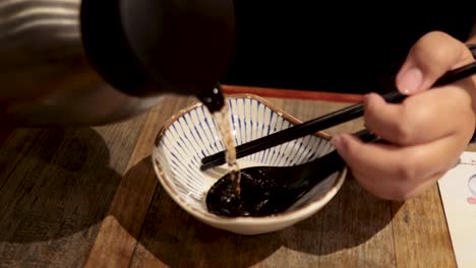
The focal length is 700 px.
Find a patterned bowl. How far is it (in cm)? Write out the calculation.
Location: (207, 141)
Opposite edges: (155, 149), (344, 178)
Span in the image = √((344 − 155)² + (178 − 149)²) = 191 px
Real span ≈ 13.1 cm
Depth = focal length × real span ÷ span in the image = 700 × 13.1 ÷ 191 = 48.0 cm
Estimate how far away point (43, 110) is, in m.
0.408
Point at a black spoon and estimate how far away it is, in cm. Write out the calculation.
Location: (273, 186)
Opposite edges: (207, 208), (376, 139)
Span in the image = √((376 − 207)² + (208 − 139)²) = 183 px
Real span ≈ 11.9 cm
Depth = focal length × real span ÷ span in the image = 700 × 11.9 ÷ 183 = 45.5 cm
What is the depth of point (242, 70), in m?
0.670
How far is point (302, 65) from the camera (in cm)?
65.2
